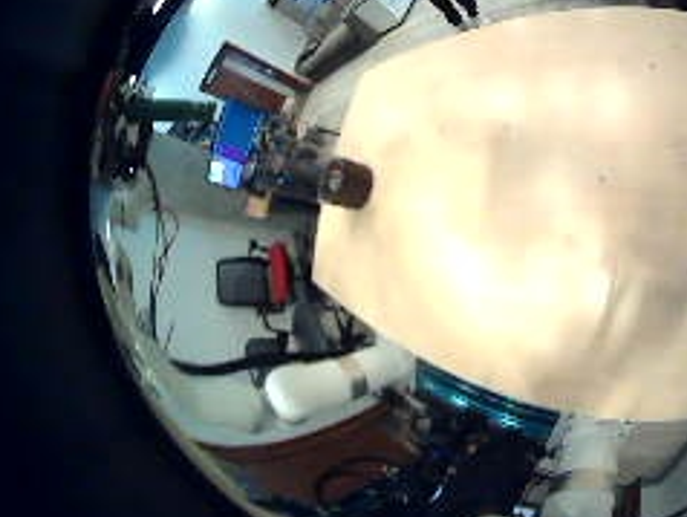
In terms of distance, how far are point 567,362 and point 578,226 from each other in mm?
203

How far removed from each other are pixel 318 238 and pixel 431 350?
51.6cm

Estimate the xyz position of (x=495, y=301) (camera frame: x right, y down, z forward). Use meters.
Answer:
(0.215, 0.081, 0.282)

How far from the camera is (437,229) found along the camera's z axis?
370 millimetres

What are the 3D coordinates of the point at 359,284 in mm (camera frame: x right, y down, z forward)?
(38, 64, 589)

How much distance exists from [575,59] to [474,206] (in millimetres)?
330

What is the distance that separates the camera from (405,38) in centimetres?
155.1

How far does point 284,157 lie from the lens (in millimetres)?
430

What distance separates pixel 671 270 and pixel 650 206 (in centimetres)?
9.3

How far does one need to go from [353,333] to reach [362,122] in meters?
1.708

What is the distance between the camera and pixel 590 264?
0.501 ft

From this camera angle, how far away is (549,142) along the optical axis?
0.175m

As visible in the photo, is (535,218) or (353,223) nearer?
(535,218)

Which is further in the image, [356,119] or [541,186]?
[356,119]

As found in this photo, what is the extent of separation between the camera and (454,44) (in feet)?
1.036

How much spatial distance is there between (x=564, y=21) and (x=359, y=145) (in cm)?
61.7

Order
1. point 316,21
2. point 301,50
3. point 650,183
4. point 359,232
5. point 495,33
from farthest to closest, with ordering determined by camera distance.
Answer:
point 301,50 → point 316,21 → point 359,232 → point 495,33 → point 650,183

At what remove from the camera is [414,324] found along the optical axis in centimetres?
43.4

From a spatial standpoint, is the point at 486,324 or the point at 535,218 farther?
the point at 486,324

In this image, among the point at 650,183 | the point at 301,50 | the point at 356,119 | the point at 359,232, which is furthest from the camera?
the point at 301,50

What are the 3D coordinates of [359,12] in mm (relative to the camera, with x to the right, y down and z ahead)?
(-303, -2656, 1663)

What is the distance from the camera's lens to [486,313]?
0.297 metres

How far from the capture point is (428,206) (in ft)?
1.268
